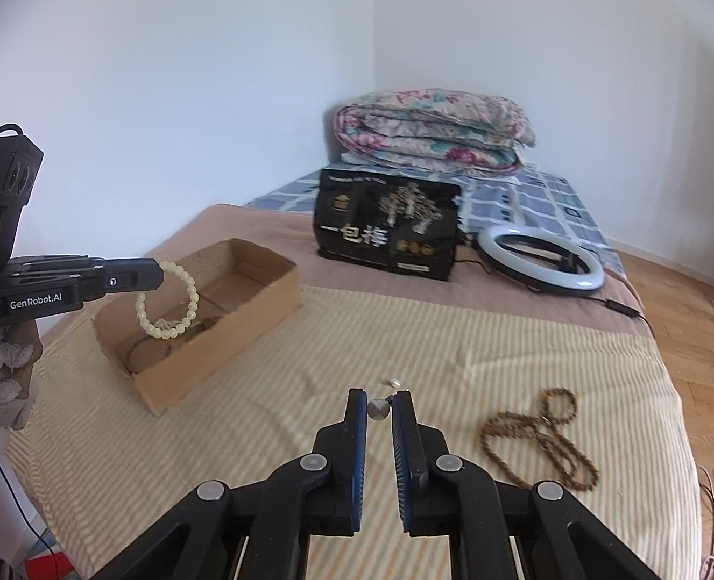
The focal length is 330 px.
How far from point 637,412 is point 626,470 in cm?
8.4

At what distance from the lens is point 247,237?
2.161 feet

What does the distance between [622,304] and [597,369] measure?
0.217 meters

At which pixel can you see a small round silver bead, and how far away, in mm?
(379, 408), 123 mm

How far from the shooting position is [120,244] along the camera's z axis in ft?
1.869

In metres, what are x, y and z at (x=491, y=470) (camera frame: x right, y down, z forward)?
(0.116, 0.156, 0.240)

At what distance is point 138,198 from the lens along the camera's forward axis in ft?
1.916

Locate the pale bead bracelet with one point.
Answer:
(167, 299)

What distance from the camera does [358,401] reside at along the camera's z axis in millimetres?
109

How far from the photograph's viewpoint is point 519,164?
1033 millimetres

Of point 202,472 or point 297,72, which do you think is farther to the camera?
point 297,72

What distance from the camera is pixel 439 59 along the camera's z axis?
129.6 centimetres

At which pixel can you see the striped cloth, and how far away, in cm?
(274,422), 29.4 cm

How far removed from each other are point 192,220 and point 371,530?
77.6 cm

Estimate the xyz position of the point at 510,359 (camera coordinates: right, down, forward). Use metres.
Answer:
(0.178, 0.079, 0.349)

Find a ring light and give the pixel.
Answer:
(541, 257)

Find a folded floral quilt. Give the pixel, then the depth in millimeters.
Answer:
(434, 122), 1075 millimeters

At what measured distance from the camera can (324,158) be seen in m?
1.277

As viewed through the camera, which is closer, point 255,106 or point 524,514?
point 524,514

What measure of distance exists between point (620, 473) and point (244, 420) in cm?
38.2

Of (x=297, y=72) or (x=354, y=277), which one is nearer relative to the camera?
(x=354, y=277)

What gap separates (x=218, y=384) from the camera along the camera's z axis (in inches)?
13.15

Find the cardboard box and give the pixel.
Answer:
[257,308]
